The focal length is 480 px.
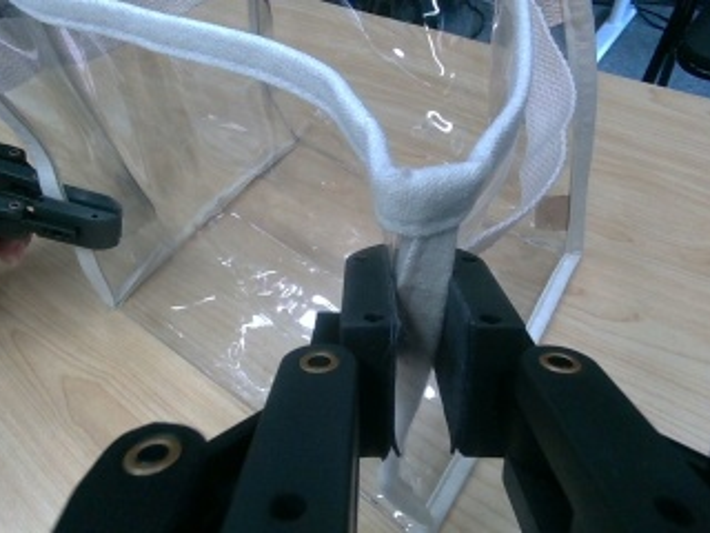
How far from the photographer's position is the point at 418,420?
10.13 inches

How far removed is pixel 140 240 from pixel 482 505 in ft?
0.892

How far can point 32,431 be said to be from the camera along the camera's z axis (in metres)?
0.274

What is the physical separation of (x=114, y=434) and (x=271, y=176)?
0.217m

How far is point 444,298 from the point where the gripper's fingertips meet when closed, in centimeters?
2.1

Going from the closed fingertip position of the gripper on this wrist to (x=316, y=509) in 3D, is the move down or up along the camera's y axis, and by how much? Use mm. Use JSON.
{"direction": "down", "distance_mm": 18}

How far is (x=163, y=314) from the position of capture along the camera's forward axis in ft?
1.041

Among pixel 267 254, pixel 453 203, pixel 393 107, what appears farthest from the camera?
pixel 393 107

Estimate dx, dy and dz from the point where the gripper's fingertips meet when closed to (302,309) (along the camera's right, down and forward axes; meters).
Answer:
(-0.044, 0.021, 0.197)

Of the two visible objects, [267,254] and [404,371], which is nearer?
[404,371]

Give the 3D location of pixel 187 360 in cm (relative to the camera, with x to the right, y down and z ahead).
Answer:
(-10.1, 5.7, 29.4)

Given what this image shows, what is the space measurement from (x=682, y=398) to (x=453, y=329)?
23.5 centimetres

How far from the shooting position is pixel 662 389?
0.256m

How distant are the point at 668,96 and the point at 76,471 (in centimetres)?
52.2

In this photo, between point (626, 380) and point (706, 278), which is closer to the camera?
point (626, 380)

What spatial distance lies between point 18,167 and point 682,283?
39.9cm

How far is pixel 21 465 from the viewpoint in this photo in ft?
0.860

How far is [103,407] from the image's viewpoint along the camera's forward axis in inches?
11.00

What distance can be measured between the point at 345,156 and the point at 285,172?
0.167 feet

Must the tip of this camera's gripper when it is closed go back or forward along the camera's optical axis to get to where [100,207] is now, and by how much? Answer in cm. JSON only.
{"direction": "forward", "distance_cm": 15.5}

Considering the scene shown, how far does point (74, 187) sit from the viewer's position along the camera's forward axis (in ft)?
0.872

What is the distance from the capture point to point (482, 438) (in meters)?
0.082

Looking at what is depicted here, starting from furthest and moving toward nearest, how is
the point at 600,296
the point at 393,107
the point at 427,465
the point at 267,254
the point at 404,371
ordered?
the point at 393,107 → the point at 267,254 → the point at 600,296 → the point at 427,465 → the point at 404,371

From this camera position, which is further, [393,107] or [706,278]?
[393,107]

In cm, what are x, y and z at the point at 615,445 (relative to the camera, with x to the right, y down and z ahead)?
(3.0, 2.1, 5.5)

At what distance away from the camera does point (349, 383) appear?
0.224 ft

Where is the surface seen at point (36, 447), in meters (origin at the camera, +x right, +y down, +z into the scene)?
(-0.176, 0.100, 0.268)
